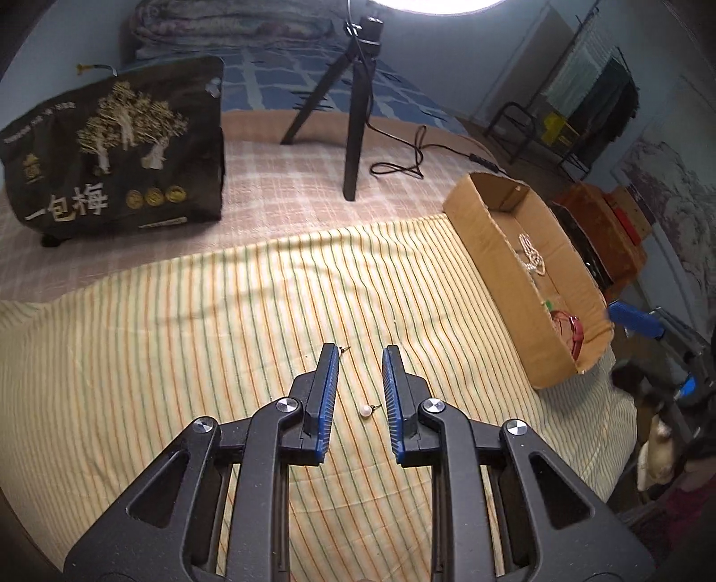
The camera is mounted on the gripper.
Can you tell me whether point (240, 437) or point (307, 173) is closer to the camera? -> point (240, 437)
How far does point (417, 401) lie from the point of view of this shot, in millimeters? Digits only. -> 82
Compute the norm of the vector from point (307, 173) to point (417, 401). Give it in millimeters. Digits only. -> 283
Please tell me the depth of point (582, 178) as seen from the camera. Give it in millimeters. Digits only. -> 2122
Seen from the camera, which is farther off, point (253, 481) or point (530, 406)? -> point (530, 406)
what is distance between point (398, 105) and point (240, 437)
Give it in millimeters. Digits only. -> 704
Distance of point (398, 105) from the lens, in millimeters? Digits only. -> 569
